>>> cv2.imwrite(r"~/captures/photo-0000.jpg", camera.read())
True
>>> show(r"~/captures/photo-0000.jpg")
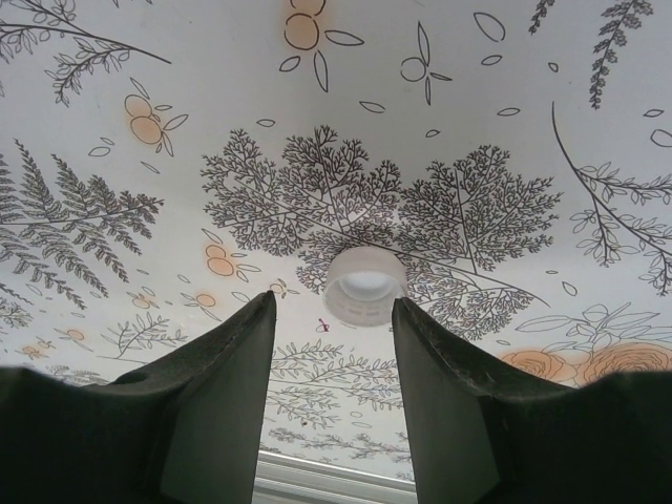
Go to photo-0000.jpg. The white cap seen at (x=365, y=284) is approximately 0.03 metres in width.
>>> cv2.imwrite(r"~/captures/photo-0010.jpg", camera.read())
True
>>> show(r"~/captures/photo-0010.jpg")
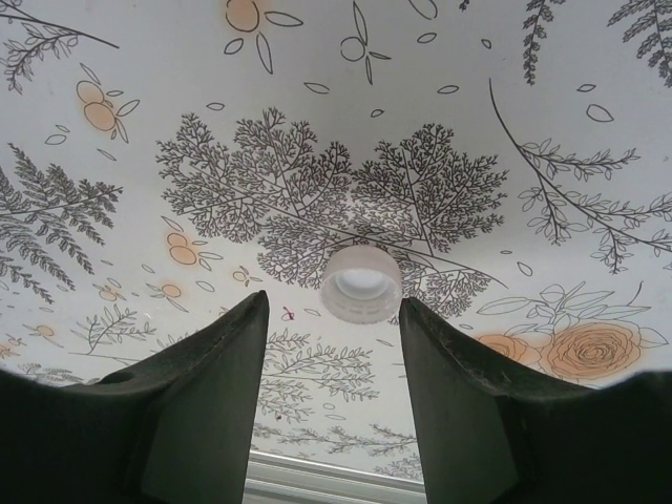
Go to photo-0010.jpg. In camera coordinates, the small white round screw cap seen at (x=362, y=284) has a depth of 0.16 metres.
